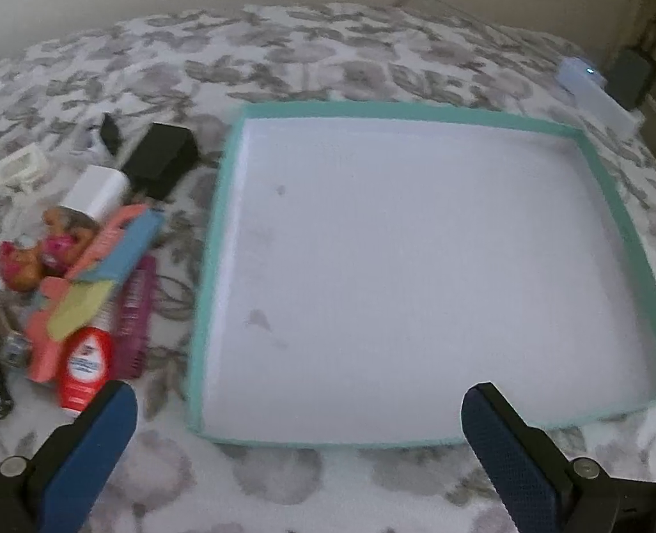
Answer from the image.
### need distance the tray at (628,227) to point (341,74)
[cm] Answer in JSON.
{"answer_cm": 28.6}

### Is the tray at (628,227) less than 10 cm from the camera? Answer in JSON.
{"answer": false}

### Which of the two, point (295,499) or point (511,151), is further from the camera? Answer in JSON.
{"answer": "point (511,151)"}

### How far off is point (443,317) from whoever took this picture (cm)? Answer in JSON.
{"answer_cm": 22.0}

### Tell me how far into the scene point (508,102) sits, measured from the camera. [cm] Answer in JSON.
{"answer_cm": 33.6}

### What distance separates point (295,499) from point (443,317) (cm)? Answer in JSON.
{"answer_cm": 12.8}

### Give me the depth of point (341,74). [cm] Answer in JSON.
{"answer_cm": 34.6}

